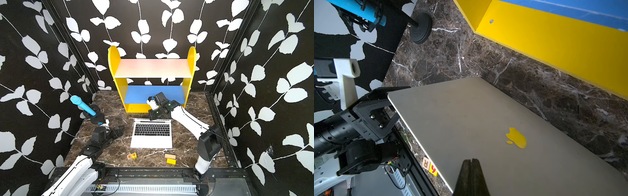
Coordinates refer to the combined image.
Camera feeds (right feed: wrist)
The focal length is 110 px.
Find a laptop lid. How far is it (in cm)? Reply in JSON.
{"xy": [467, 119], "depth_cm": 14.1}
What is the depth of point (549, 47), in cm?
22.7
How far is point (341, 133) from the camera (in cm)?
20.2
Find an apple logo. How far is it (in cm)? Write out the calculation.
Location: (517, 137)
Edges: (505, 134), (526, 141)
Apparent span = sqrt((526 - 505)^2 + (141 - 134)^2) = 22 px
Real span: about 2.9 cm
Depth = focal length * real span / apparent span = 110 * 2.9 / 22 = 14.5 cm
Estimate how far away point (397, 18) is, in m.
0.46
